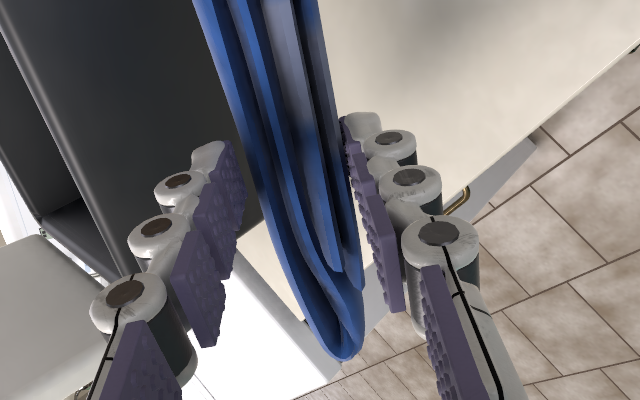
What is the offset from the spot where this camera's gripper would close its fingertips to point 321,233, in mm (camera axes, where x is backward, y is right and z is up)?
(-11, 9, -16)

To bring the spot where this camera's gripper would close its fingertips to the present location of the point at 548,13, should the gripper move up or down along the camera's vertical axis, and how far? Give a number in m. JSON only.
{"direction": "up", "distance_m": 0.113}

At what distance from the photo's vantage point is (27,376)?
0.408m

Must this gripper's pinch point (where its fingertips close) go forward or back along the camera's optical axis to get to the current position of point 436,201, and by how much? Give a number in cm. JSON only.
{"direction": "back", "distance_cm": 3.8}

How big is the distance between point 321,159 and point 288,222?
0.045 meters

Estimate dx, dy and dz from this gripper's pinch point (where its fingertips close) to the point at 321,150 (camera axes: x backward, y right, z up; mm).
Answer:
(6, 9, 10)

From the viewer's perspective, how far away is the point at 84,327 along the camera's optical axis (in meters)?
0.459

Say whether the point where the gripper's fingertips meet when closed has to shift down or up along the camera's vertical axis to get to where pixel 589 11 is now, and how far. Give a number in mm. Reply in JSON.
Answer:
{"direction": "up", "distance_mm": 108}

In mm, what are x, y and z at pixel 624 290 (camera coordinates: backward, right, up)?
(-1364, 870, -259)

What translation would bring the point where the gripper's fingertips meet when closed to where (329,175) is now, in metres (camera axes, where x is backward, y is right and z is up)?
(-0.008, 0.012, 0.003)

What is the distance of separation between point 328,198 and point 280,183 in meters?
0.020

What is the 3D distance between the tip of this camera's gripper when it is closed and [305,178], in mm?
10

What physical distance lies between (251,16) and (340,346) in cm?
13.2

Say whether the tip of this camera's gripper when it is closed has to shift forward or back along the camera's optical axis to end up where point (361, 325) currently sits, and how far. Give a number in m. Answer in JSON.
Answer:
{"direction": "forward", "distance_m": 0.045}

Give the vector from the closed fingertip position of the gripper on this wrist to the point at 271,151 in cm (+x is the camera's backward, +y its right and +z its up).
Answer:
(-0.6, -0.7, 1.1)

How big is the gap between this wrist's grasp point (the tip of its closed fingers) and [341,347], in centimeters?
8.2

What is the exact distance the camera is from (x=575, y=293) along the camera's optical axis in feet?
4.854

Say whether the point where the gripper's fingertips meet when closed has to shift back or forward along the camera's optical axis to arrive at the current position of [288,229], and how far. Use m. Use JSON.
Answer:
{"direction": "forward", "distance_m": 0.021}

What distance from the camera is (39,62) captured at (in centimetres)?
33.5

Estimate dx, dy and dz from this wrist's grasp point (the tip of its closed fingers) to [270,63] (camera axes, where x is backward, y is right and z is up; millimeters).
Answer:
(11, -5, 34)
